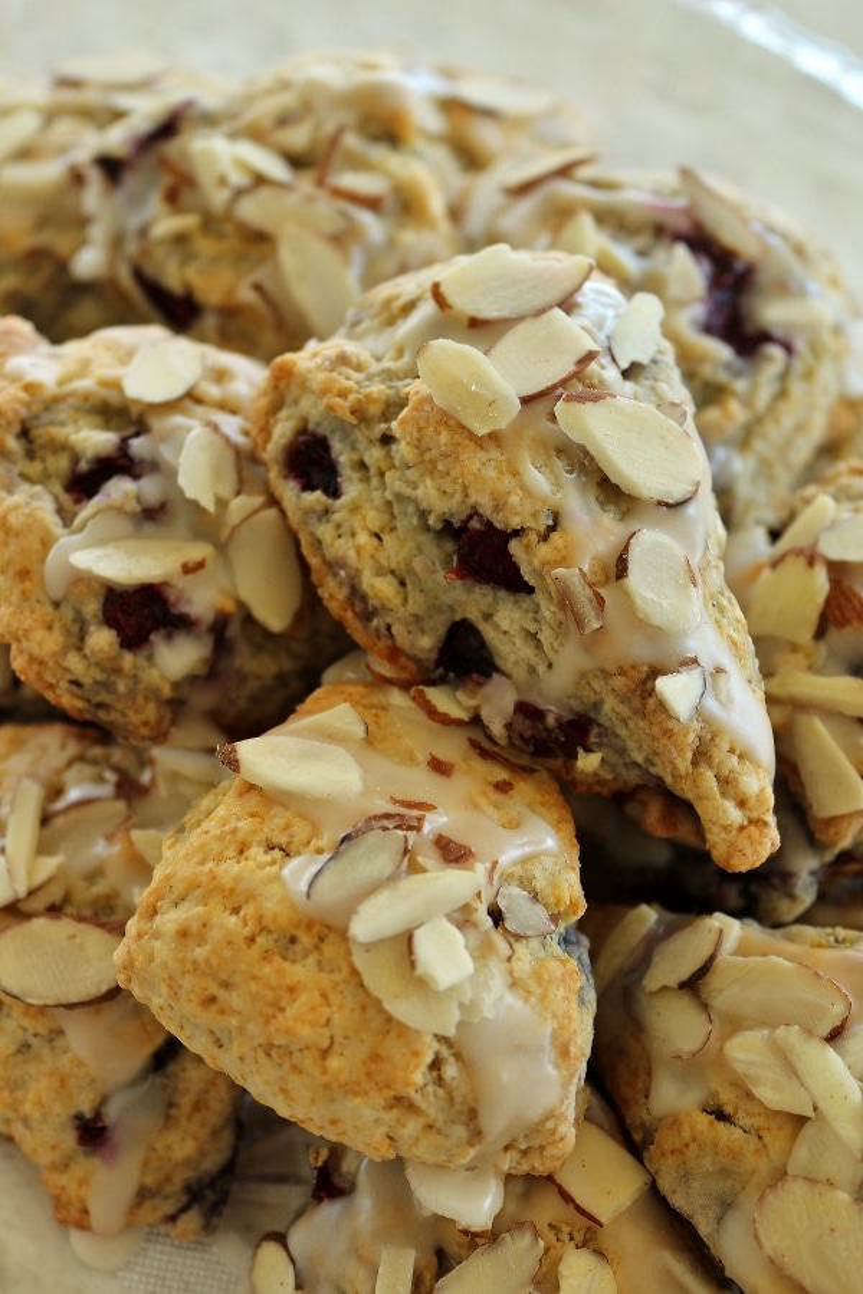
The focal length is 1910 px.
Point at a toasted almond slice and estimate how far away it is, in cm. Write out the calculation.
Pixel: (509, 283)
Opposite edges: (432, 294), (590, 272)
Size in pixels = √((590 - 432)² + (294 - 272)²) = 160 px
Actual size ≈ 1.8 cm
Depth = focal length · actual size / size in pixels = 1910 · 1.8 / 160 = 21.5 cm
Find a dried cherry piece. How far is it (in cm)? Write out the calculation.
Pixel: (140, 614)
Opposite edges: (102, 611), (190, 620)
Size in pixels = √((190 - 102)² + (620 - 611)²) = 88 px
Actual size ≈ 1.0 cm
Depth = focal length · actual size / size in pixels = 1910 · 1.0 / 88 = 21.7 cm
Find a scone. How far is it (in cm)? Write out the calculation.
Pixel: (530, 528)
Opposite edges: (366, 299), (767, 856)
Size in pixels = √((767 - 366)² + (856 - 299)²) = 686 px
Actual size ≈ 7.5 cm
Depth = focal length · actual size / size in pixels = 1910 · 7.5 / 686 = 20.9 cm
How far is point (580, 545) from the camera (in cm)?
20.1
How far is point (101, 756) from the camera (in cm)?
23.9
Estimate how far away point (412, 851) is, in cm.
19.9
